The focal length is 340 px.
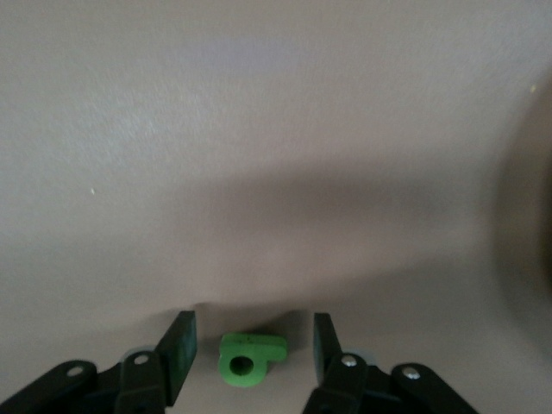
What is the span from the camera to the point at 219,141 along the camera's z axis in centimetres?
15.3

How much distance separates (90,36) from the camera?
14.6 cm

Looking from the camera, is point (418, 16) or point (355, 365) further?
point (418, 16)

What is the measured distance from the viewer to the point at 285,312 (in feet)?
0.540

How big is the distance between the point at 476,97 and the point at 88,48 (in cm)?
17.6

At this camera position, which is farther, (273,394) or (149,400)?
(273,394)

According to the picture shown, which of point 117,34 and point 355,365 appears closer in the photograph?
point 355,365

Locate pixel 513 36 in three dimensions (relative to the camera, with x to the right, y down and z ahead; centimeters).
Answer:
(10.5, -7.7, 14.8)

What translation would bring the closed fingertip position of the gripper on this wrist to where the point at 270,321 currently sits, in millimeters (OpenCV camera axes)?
(7, -4, 1)

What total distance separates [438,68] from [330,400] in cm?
14.2

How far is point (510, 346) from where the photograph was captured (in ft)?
0.549

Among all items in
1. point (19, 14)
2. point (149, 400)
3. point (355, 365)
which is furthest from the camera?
point (19, 14)

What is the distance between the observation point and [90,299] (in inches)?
6.42

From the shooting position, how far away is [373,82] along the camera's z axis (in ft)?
0.492

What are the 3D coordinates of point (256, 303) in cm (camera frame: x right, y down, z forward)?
(-1.1, 4.7, 16.4)

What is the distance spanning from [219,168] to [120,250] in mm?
62

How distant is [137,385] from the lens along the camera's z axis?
99 millimetres

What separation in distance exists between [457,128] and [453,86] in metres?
0.019

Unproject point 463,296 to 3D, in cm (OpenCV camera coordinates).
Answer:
(9.2, 4.3, 16.4)

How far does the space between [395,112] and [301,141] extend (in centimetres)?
4.5

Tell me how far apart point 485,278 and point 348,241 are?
7.1 cm

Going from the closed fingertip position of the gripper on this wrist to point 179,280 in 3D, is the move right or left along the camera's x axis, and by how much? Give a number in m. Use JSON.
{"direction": "left", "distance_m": 0.037}

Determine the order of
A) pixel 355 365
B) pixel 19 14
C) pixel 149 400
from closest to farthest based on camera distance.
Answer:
pixel 149 400, pixel 355 365, pixel 19 14

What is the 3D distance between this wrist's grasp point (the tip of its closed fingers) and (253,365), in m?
0.018

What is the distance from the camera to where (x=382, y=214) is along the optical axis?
6.23 inches

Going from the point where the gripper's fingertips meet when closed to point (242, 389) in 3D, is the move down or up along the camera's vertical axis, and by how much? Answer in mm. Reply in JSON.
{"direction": "down", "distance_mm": 33}

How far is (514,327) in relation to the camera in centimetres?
16.6
